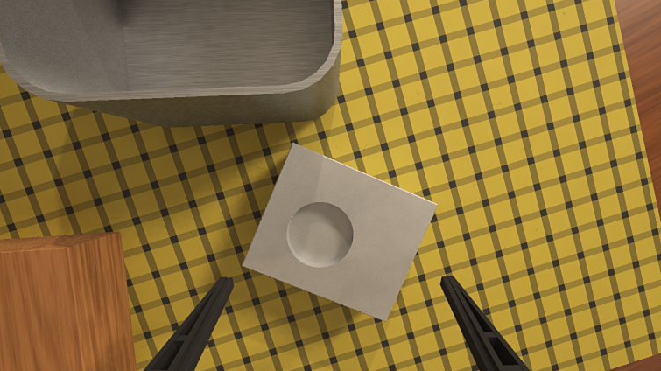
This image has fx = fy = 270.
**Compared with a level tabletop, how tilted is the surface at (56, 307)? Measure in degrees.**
~0°

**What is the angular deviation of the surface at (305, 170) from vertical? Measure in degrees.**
~90°

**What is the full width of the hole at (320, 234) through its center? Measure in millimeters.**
~33 millimetres

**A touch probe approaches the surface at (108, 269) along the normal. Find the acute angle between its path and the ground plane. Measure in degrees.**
~0°

